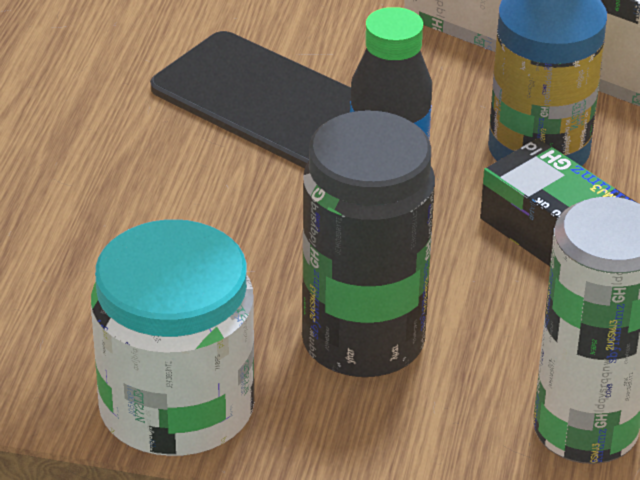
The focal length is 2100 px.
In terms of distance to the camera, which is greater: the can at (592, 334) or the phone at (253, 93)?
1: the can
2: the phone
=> 2
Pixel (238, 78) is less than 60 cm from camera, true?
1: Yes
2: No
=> 2
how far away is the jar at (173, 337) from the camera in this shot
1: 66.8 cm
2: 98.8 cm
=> 2
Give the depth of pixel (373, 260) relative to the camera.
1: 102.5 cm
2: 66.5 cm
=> 1
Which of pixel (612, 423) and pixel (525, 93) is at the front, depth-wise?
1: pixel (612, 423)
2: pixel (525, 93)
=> 1
